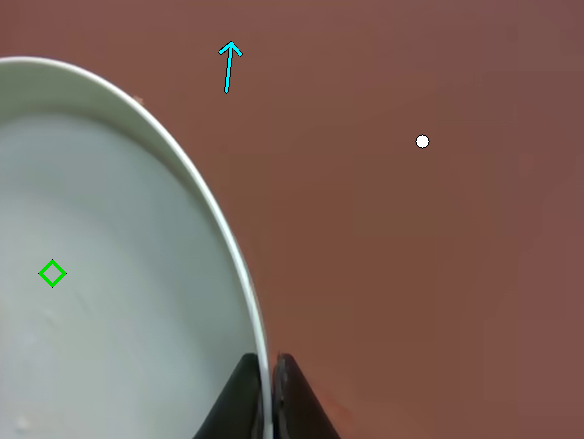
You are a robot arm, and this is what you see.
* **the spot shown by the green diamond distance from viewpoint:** 13.3 cm
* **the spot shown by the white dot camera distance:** 37.3 cm
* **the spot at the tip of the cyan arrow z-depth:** 38.3 cm
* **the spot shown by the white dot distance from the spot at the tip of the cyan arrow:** 19.4 cm
